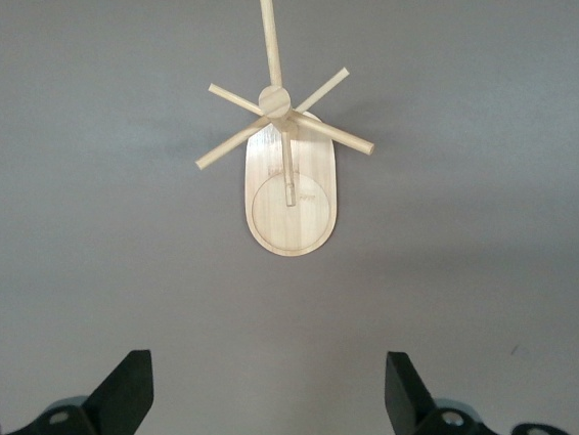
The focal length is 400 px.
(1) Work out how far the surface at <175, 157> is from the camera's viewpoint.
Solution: In this image, the depth of the surface at <175, 157> is roughly 60.4 cm.
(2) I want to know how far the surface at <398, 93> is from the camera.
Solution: In this image, the depth of the surface at <398, 93> is roughly 57.9 cm.
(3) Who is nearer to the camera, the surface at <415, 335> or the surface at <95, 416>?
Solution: In the comparison between the surface at <415, 335> and the surface at <95, 416>, the closer to the camera is the surface at <95, 416>.
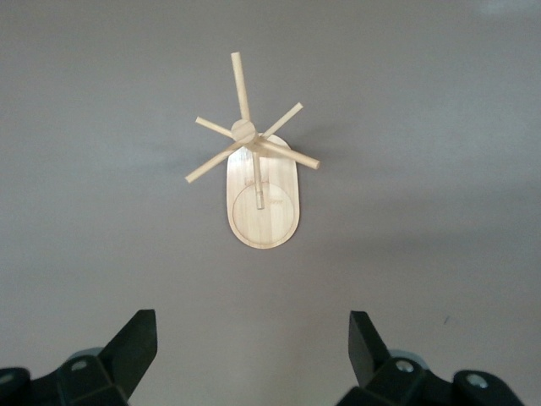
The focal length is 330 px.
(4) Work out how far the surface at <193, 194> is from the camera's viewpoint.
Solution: In this image, the depth of the surface at <193, 194> is roughly 63.5 cm.
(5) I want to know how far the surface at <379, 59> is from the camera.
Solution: In this image, the depth of the surface at <379, 59> is roughly 60.1 cm.
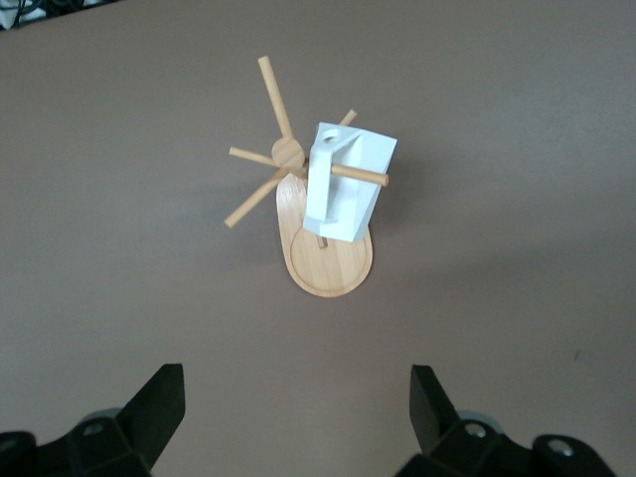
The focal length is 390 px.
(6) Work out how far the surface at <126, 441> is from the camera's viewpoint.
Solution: In this image, the depth of the surface at <126, 441> is roughly 10.2 cm.
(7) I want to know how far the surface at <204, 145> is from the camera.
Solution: In this image, the depth of the surface at <204, 145> is roughly 60.6 cm.
